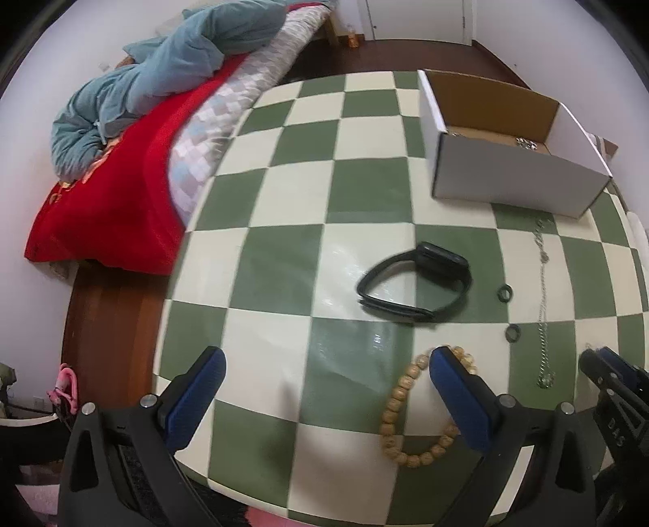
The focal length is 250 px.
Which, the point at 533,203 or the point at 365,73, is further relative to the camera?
the point at 365,73

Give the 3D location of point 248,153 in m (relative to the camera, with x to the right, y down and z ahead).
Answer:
(-0.099, -0.153, 0.276)

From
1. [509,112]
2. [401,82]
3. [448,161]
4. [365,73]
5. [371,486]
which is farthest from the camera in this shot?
[365,73]

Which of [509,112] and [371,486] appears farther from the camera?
[509,112]

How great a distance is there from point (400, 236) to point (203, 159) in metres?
0.301

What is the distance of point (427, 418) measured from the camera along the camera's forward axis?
0.450ft

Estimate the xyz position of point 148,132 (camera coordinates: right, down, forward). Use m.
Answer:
(-0.333, -0.267, 0.317)

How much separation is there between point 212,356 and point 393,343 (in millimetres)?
117

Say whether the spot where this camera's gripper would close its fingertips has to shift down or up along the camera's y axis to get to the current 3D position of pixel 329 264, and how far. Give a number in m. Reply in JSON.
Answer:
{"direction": "up", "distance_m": 0.043}

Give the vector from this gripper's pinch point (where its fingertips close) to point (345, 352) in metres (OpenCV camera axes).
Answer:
(0.014, 0.019, 0.037)

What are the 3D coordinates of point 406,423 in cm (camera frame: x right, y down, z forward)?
(5.3, 9.9, 13.9)

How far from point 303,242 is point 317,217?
0.027 meters

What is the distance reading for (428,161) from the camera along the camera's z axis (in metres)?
0.199

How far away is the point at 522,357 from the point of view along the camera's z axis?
13.3 cm

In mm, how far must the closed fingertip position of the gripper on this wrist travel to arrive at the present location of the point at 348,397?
57

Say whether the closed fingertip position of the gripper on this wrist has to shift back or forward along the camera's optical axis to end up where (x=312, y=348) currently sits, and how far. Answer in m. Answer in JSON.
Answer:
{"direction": "forward", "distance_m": 0.043}

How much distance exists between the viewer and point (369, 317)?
0.172 metres

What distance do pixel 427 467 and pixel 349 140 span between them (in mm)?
308

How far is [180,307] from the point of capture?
8.38 inches

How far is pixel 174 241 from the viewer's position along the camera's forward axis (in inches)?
15.14

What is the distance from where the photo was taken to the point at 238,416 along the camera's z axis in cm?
16.4

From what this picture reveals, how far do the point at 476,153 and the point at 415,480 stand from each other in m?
0.234

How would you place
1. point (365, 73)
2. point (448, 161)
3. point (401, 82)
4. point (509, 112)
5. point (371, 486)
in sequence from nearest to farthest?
point (371, 486) < point (448, 161) < point (509, 112) < point (401, 82) < point (365, 73)

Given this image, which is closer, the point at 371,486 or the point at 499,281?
the point at 371,486

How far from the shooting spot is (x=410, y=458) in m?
0.125

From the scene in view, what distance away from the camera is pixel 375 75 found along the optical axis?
0.981ft

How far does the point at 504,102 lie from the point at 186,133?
44.5 cm
